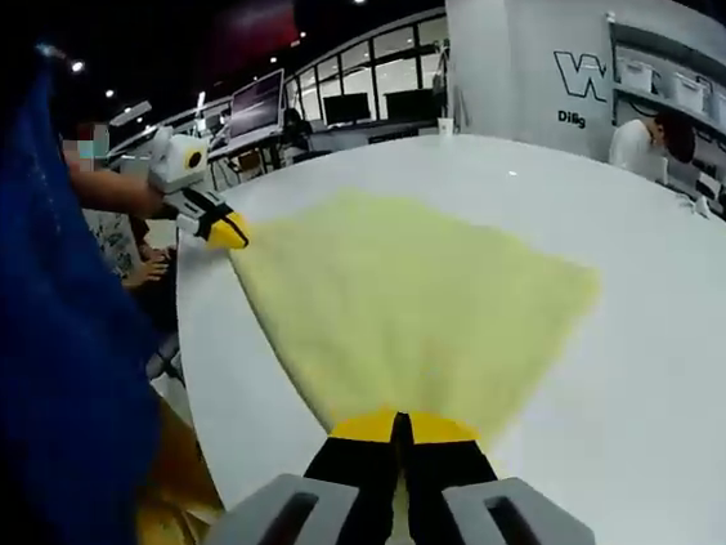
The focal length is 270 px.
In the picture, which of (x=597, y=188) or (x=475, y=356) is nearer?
(x=475, y=356)

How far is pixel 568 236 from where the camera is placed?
0.24 meters

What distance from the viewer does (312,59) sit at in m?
4.48

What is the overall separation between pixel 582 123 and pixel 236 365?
9.398 feet

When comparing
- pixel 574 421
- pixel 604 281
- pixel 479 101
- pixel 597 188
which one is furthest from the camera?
pixel 479 101

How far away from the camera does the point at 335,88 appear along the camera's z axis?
461.3cm

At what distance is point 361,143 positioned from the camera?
7.739 feet

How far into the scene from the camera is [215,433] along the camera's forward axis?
12.4 centimetres

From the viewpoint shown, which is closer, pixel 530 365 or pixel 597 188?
pixel 530 365

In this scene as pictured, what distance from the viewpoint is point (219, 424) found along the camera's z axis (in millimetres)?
129

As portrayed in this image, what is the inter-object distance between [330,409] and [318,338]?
0.05 metres

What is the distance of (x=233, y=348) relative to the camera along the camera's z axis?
0.595ft

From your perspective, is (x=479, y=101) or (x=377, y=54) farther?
(x=377, y=54)

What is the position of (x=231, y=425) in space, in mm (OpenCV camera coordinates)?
(-80, 87, 127)

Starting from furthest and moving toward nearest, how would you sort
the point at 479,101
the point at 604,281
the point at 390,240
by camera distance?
1. the point at 479,101
2. the point at 390,240
3. the point at 604,281

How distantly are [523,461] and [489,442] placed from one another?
20 mm

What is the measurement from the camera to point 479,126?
7.386ft

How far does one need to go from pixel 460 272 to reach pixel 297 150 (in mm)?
3496

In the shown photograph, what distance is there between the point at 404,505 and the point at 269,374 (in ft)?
0.36

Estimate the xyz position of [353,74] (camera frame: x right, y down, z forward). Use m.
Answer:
(-0.294, -3.685, 4.090)

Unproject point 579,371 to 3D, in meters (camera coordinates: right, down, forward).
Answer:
(0.127, 0.058, 0.115)

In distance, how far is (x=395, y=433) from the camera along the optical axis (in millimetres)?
89

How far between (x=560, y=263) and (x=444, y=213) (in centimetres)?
15.3
